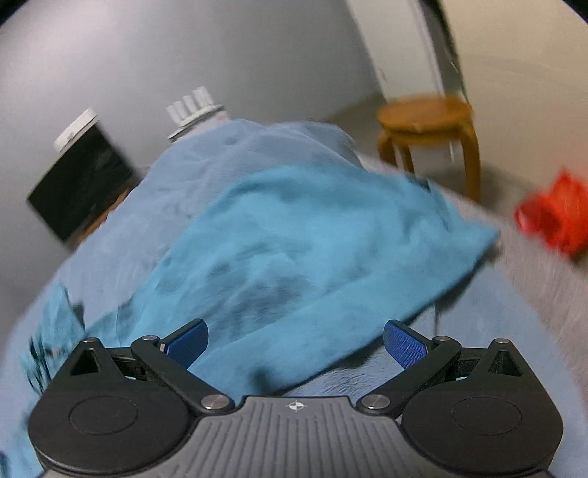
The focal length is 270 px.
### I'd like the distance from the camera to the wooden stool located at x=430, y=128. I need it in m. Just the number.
0.73

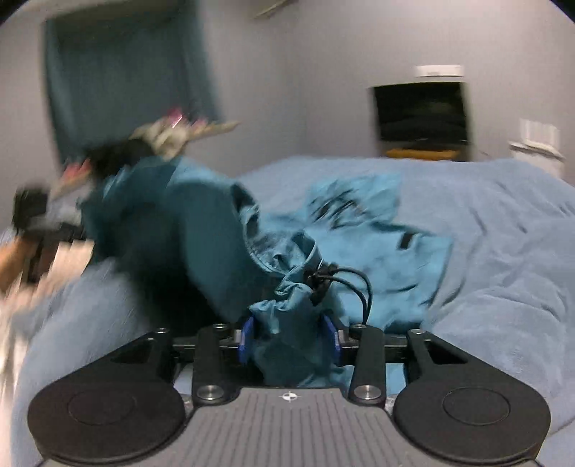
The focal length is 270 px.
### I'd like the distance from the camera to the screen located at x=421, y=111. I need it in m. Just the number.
1.65

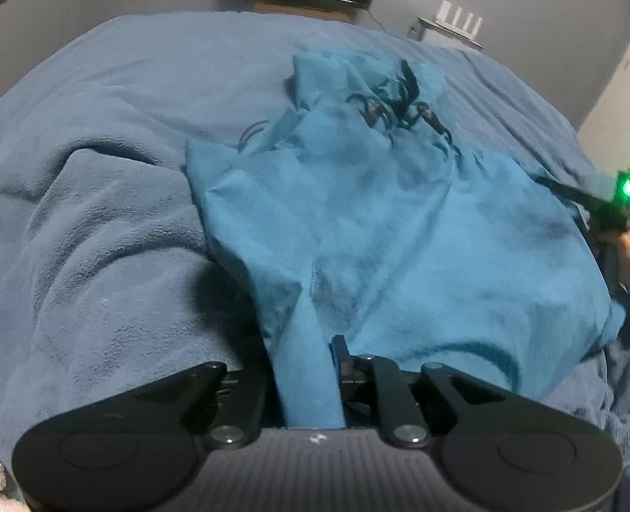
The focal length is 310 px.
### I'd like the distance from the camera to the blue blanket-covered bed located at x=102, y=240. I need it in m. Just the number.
0.18

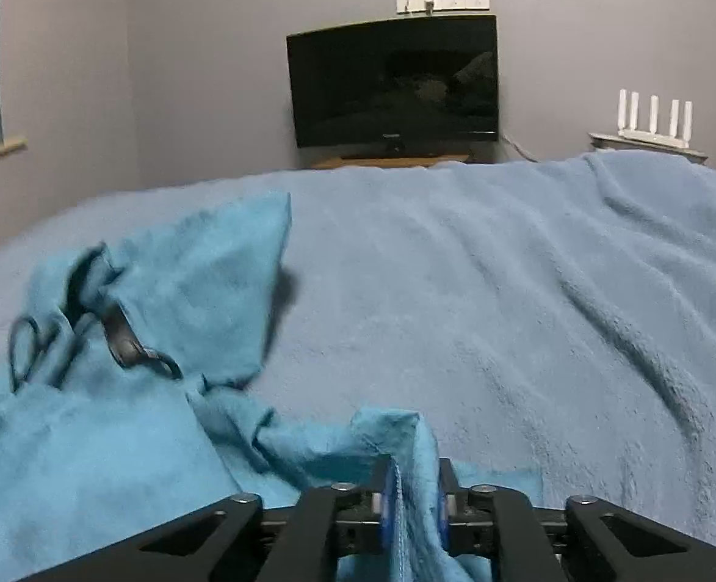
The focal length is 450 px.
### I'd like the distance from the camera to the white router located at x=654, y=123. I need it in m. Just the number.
1.39

